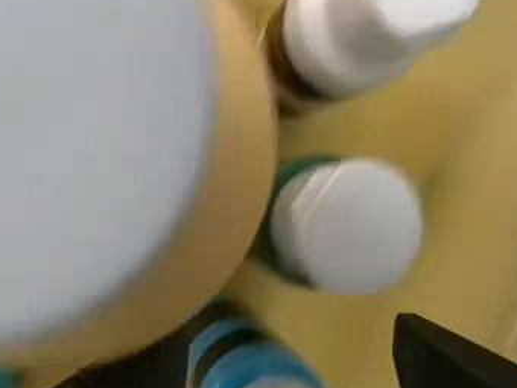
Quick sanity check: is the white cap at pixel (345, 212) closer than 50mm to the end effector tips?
yes

